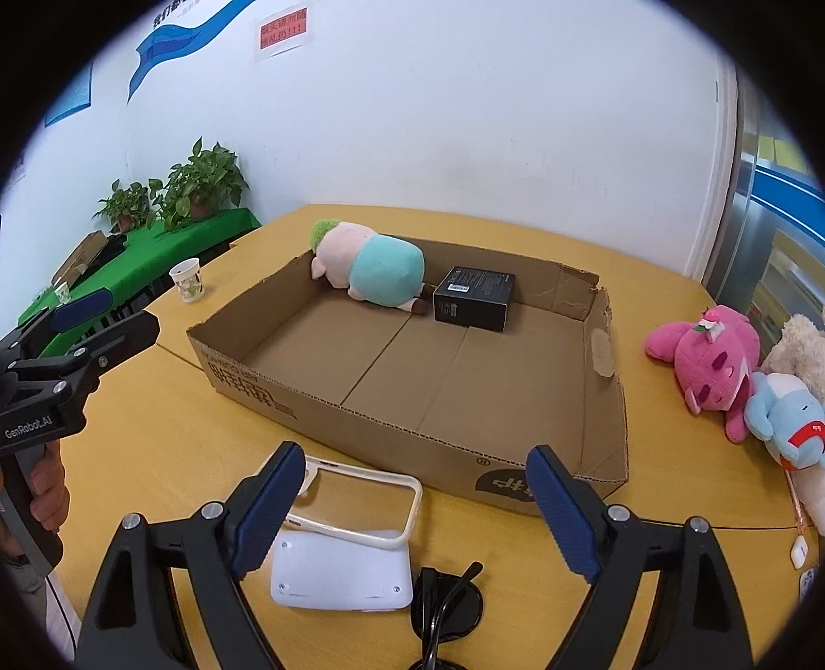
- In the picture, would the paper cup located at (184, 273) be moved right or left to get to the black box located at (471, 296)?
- Right
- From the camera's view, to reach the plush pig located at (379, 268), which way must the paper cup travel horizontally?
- Right
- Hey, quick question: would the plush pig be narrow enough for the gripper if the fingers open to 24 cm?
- Yes
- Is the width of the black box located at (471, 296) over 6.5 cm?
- Yes
